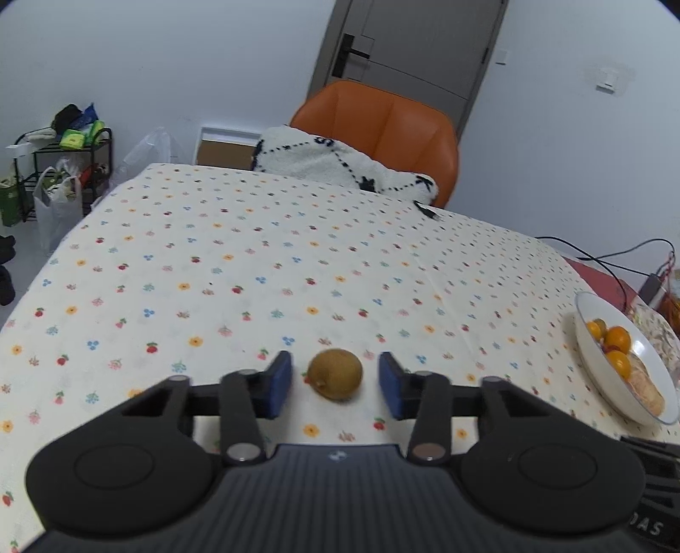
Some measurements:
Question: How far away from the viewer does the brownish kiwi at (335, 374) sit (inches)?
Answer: It's 5.9 in away.

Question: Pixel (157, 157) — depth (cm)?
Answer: Maybe 112.2 cm.

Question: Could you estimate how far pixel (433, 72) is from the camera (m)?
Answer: I'd estimate 1.316 m.

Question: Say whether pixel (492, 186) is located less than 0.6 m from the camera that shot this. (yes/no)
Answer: No.

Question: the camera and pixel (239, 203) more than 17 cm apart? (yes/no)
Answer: Yes.

